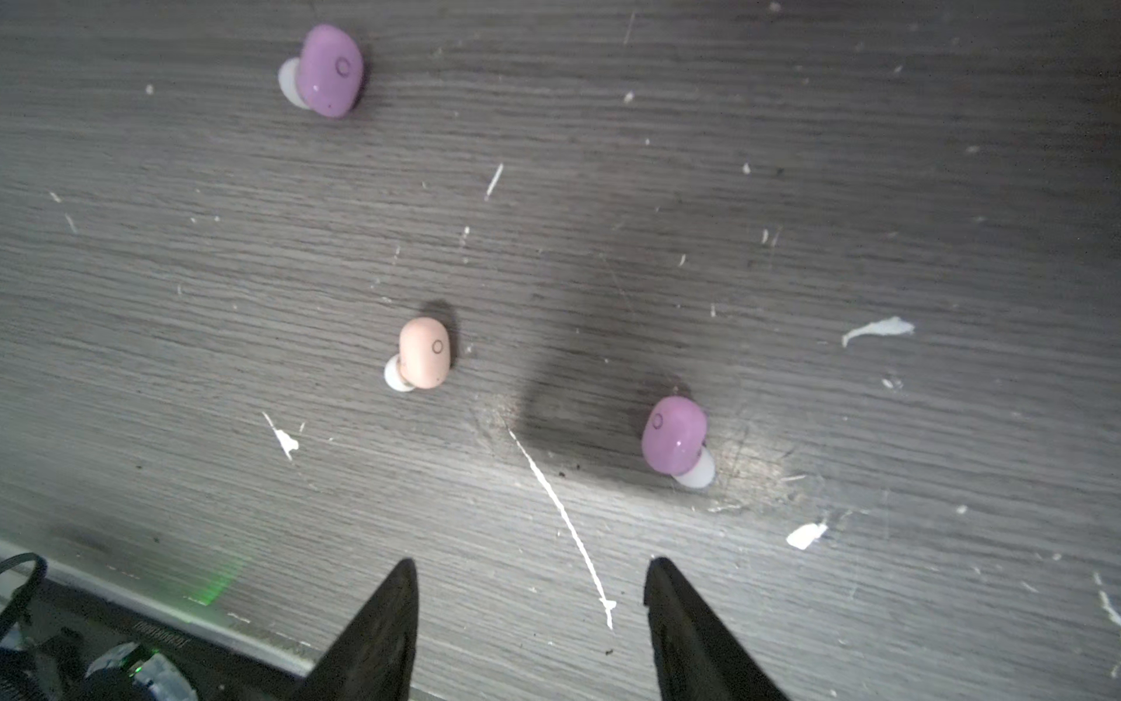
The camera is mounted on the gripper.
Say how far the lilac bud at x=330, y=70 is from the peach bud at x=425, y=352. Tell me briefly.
Roughly 7.9 cm.

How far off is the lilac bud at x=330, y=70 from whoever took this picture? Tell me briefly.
Approximately 11.1 cm.

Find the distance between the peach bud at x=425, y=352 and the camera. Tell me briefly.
About 12.2 cm from the camera.

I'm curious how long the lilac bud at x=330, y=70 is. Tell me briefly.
Around 2.3 cm long.

